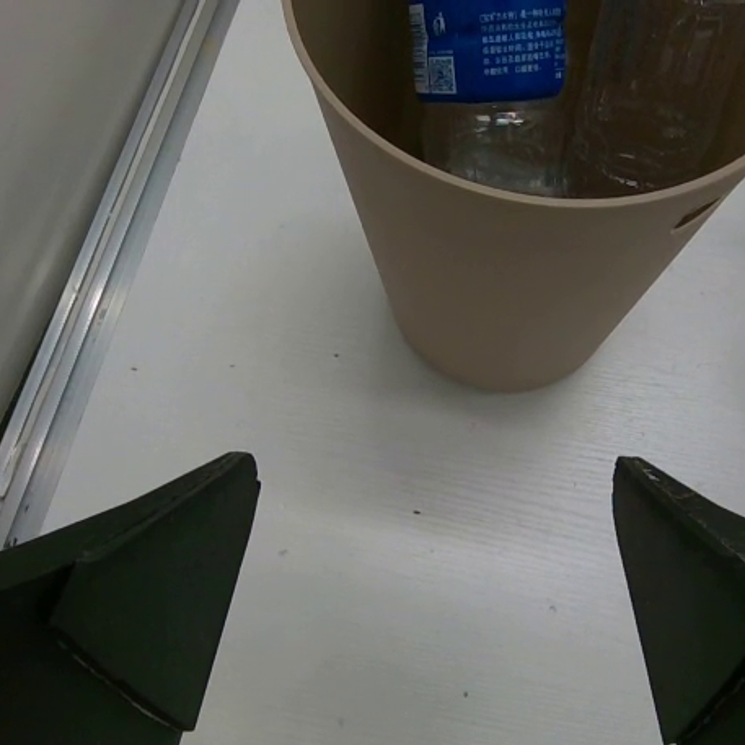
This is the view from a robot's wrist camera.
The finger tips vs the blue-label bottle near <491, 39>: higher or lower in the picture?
lower

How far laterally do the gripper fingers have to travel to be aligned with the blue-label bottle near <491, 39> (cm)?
right: 1.8

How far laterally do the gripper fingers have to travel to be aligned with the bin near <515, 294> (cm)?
right: 3.0

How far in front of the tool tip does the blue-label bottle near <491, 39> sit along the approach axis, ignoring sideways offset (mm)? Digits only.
167

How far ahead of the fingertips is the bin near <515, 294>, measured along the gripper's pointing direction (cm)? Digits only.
11.8

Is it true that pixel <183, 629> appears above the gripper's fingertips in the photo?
no

